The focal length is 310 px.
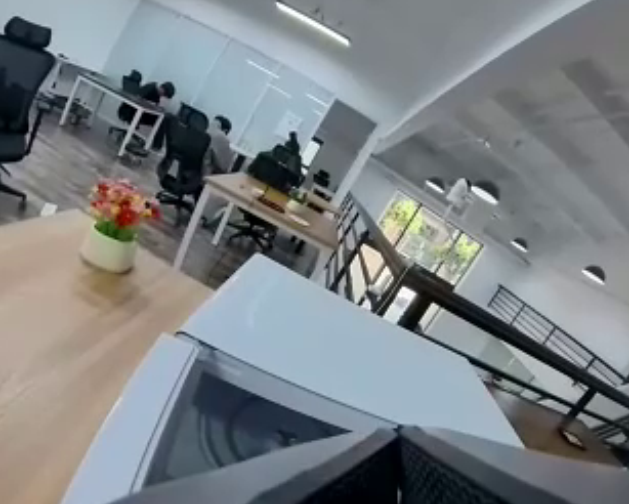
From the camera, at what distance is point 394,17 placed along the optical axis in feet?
11.308

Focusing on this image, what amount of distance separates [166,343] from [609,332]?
7022 millimetres

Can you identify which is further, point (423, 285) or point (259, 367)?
point (423, 285)

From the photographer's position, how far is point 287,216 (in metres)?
2.222

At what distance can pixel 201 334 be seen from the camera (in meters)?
0.265

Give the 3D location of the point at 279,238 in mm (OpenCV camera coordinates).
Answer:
(-468, -178, 4215)

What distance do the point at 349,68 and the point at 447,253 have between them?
372.8 cm

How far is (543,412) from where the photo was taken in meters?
1.183

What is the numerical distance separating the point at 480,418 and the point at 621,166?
4479mm

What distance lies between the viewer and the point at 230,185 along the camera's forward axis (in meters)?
2.142

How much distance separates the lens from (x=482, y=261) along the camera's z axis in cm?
532.6

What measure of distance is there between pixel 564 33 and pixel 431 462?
4.815ft

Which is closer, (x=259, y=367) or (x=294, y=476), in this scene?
(x=294, y=476)

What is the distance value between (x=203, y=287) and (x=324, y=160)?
16.183 feet

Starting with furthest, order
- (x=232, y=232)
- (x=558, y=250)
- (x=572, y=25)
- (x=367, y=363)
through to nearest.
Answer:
(x=558, y=250)
(x=232, y=232)
(x=572, y=25)
(x=367, y=363)

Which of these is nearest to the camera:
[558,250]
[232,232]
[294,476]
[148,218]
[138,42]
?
[294,476]

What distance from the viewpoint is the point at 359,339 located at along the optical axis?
1.315 feet

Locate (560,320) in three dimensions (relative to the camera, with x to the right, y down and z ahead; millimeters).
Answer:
(4753, 1335, 4732)

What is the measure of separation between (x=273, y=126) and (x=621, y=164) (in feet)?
17.046

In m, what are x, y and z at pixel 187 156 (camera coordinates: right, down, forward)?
(-1.129, -0.830, 2.697)

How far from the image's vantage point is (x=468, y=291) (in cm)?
533.1

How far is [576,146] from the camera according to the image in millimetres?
3069

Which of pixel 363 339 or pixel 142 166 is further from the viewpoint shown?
pixel 142 166
